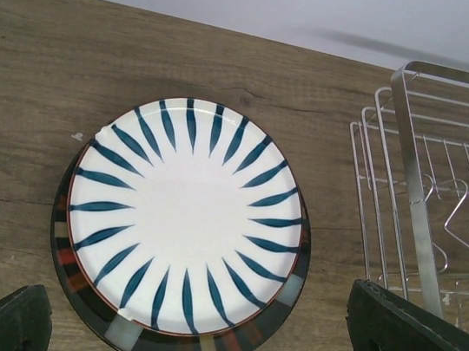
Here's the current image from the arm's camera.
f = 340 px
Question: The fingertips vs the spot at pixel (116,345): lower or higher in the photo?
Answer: higher

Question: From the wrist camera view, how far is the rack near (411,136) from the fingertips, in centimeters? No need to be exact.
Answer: roughly 25 centimeters

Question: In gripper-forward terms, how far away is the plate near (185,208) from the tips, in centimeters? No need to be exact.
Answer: roughly 19 centimeters

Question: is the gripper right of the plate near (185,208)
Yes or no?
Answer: yes

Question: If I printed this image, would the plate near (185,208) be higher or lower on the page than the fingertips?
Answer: higher

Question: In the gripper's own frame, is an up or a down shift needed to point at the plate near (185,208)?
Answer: down

